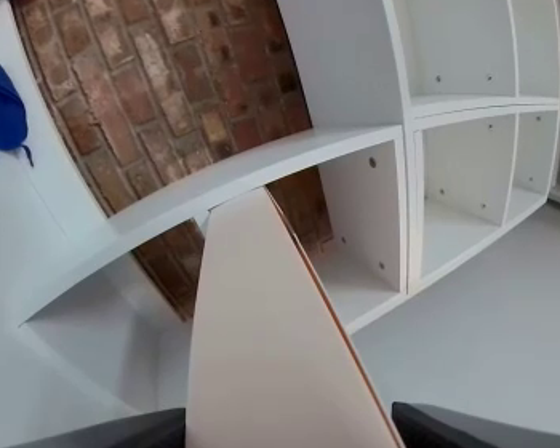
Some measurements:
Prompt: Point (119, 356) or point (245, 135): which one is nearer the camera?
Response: point (119, 356)

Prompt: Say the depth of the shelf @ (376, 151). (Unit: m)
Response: 0.309 metres

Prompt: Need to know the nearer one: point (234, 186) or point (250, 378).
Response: point (250, 378)

